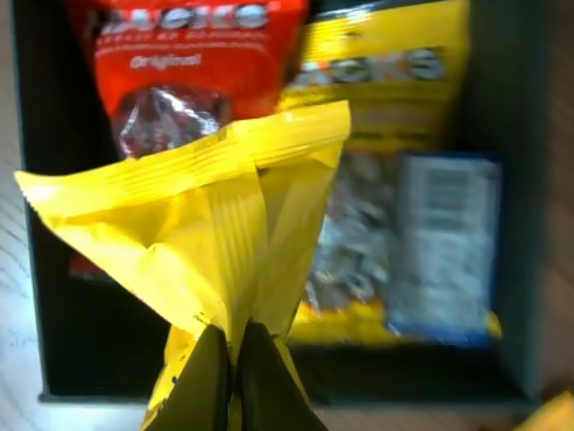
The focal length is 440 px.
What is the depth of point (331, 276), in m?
0.211
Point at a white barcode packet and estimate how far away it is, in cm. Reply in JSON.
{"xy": [438, 295], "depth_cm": 17.3}
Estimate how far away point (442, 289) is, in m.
0.173
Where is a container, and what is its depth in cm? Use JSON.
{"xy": [98, 359], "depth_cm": 21.3}
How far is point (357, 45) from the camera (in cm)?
21.1
